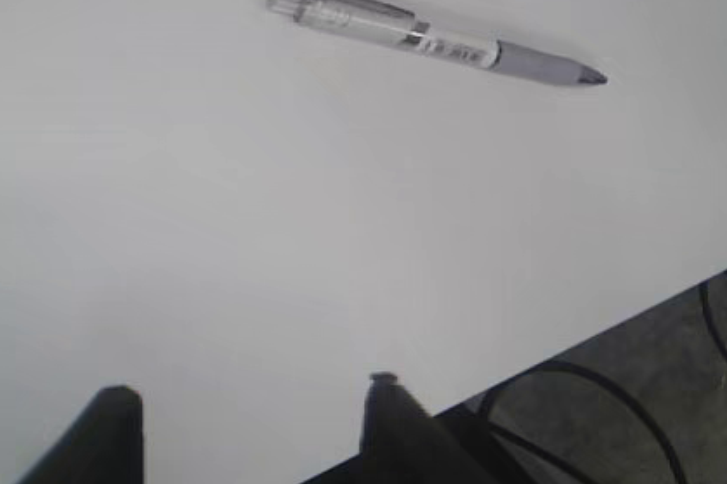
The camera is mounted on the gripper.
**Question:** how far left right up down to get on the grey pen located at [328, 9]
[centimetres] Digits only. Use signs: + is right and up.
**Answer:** 3, 3

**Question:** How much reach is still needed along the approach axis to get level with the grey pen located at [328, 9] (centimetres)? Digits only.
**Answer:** 22

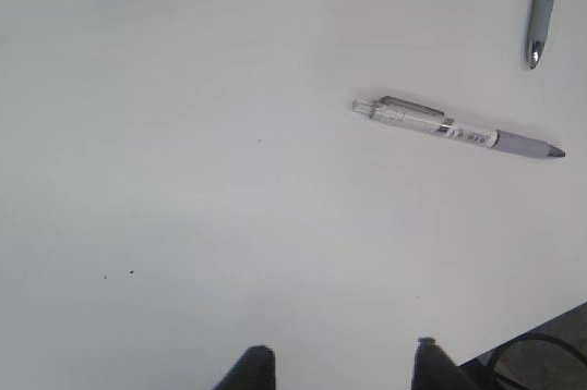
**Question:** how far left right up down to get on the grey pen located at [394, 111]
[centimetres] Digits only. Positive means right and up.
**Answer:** 3, 3

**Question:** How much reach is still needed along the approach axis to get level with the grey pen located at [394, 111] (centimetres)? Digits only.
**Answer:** 22

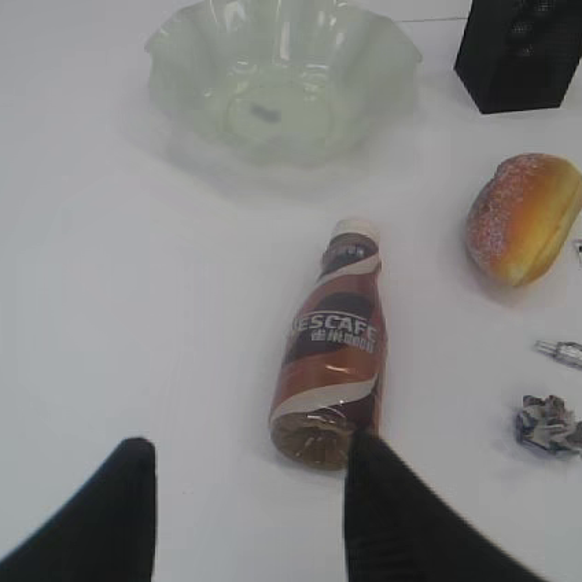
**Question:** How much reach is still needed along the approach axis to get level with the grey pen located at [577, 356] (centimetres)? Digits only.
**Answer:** 28

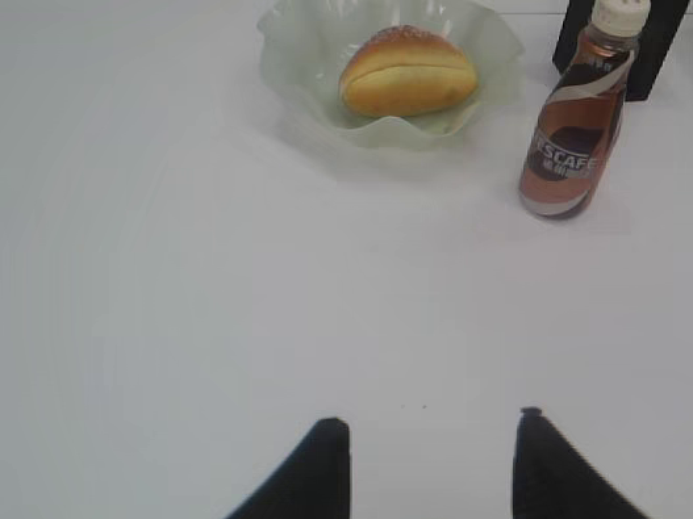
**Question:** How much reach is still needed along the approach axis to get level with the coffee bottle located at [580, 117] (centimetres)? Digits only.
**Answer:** 33

